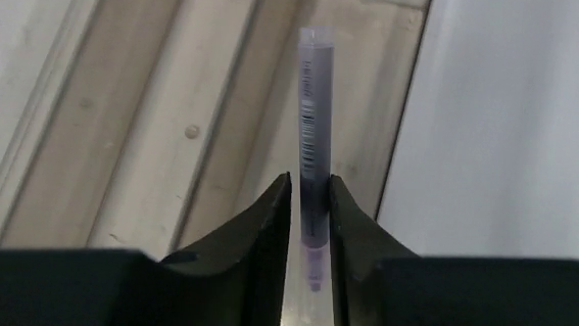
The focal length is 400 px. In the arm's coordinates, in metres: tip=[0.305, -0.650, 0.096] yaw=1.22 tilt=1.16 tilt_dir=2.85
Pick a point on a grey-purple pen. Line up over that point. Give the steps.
Grey-purple pen: pixel (316, 123)
Spot straight below the gripper: (309, 181)
Error right in the picture ≈ 0.007 m
Error up in the picture ≈ 0.013 m
Picture right, in the arm's axes = (cos(yaw), sin(yaw)) = (cos(1.22), sin(1.22)) = (0.344, 0.939)
Picture up, in the arm's axes = (-sin(yaw), cos(yaw)) = (-0.939, 0.344)
Move = error right * picture right + error up * picture up = 0.007 * (0.344, 0.939) + 0.013 * (-0.939, 0.344) = (-0.010, 0.011) m
Goal = tip + move = (0.305, -0.650) + (-0.010, 0.011) = (0.295, -0.639) m
Length of the move = sqrt((-0.010)^2 + 0.011^2) = 0.015 m
Lined up before moving (within 0.02 m)? 0.015 < 0.02, so yes
